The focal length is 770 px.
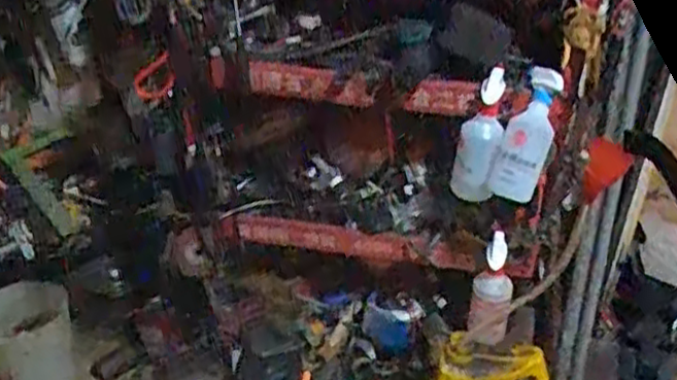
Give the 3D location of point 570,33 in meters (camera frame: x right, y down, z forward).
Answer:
(0.369, -0.249, 1.223)

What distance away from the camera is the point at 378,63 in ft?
4.59

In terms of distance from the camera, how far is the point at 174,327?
5.456ft

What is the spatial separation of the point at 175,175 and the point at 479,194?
23.12 inches

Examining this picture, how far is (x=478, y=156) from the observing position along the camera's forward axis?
1331 mm

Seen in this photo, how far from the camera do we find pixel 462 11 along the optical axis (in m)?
1.34

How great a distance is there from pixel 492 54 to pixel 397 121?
0.745ft

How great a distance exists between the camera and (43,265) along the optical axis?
5.527ft

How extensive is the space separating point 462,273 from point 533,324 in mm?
177

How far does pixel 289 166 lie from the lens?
156.1cm

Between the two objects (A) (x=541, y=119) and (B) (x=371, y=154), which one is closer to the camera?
(A) (x=541, y=119)

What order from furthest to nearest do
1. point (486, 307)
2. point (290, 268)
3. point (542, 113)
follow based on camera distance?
point (290, 268) > point (486, 307) > point (542, 113)

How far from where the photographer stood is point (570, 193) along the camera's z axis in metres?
1.43

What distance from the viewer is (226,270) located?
165.1 centimetres

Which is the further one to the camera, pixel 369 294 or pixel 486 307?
pixel 369 294

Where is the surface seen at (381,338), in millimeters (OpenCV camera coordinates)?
(97, 333, 1722)

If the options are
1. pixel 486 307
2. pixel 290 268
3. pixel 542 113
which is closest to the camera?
pixel 542 113

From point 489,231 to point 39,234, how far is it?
37.60 inches

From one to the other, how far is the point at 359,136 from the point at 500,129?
0.31 m

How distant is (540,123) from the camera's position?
131.5 centimetres

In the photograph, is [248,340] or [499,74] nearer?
[499,74]

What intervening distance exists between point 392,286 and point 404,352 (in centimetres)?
17.0

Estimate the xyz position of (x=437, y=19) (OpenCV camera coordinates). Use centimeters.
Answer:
(17.6, -30.4, 136.7)
